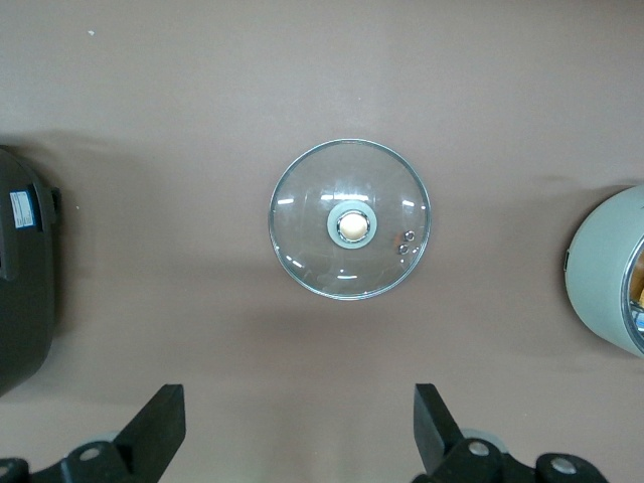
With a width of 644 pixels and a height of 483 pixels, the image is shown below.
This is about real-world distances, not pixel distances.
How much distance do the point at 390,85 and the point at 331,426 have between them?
1.758ft

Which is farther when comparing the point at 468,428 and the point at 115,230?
the point at 468,428

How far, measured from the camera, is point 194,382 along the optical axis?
0.62 m

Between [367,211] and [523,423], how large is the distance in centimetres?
44.1

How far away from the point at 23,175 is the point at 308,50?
1.337 feet

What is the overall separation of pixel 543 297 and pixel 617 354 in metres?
0.16

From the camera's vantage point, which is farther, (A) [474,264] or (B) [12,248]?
(A) [474,264]

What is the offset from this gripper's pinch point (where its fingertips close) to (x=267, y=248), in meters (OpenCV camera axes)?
(-0.076, -0.059, 0.421)

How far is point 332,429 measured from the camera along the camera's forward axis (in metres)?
0.64

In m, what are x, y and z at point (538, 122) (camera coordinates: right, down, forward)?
(0.307, -0.178, 0.556)

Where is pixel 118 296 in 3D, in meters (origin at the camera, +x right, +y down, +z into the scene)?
(-0.318, 0.078, 0.597)

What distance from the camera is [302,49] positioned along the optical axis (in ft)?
1.76

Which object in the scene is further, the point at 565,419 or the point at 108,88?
the point at 565,419

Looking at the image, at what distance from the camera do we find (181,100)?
0.55 meters

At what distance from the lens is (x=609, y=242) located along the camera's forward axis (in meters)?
0.50

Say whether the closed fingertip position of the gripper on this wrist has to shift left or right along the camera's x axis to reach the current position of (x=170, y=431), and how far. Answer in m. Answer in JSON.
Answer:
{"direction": "left", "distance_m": 0.045}

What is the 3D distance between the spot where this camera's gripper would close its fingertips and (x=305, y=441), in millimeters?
544

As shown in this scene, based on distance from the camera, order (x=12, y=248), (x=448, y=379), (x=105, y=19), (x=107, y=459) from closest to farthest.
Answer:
(x=107, y=459), (x=12, y=248), (x=105, y=19), (x=448, y=379)

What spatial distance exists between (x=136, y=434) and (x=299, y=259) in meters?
0.47

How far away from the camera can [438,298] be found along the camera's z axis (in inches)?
23.67

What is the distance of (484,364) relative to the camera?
2.036 ft

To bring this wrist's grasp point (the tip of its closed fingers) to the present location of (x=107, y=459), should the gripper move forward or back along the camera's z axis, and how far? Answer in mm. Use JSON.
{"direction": "back", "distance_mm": 63}

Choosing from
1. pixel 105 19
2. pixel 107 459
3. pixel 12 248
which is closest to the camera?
pixel 107 459

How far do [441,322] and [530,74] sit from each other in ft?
1.25

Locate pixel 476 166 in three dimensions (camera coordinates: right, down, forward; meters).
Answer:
(0.220, -0.116, 0.566)

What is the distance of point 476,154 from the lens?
56.3cm

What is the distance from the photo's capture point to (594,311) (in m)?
0.53
